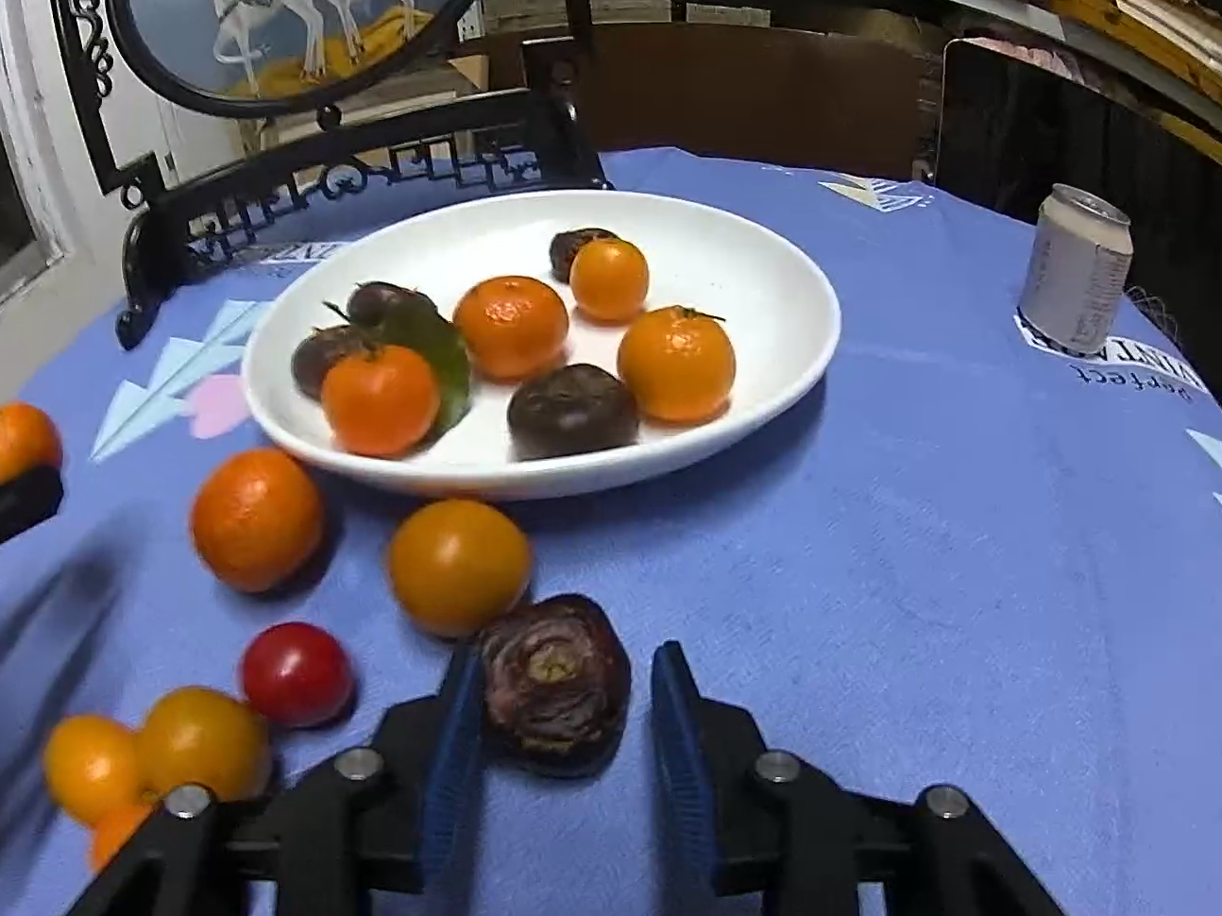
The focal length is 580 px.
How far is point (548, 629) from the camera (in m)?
0.126
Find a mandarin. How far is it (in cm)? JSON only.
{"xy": [257, 518], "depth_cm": 14.9}
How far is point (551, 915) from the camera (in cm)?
10.6
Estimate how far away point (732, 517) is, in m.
0.179
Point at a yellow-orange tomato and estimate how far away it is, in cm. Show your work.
Location: (460, 566)
Edges: (397, 602), (517, 526)
Apparent size = sqrt((517 - 397)^2 + (602 - 526)^2) = 142 px
Real size: about 3.6 cm
Distance from the camera = focal length * real size / apparent size = 580 * 3.6 / 142 = 14.7 cm
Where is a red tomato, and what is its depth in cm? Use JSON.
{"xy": [297, 674], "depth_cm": 12.9}
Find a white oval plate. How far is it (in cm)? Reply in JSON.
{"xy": [762, 254], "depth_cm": 25.6}
